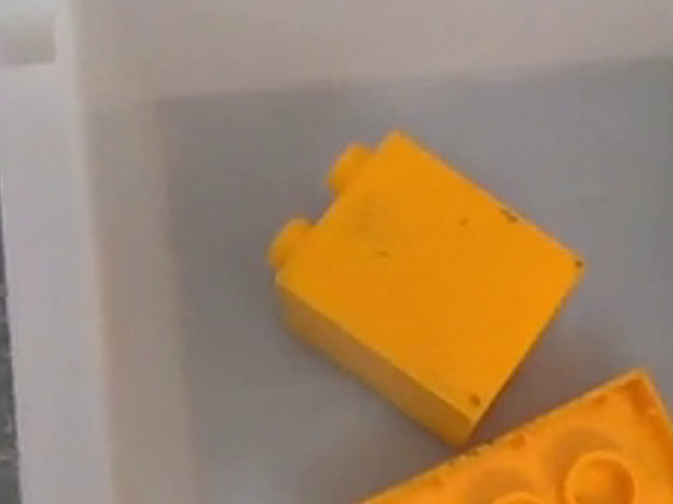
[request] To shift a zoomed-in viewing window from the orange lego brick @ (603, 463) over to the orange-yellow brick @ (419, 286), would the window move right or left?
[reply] left
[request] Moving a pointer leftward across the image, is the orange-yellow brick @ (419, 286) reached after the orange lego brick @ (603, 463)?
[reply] yes
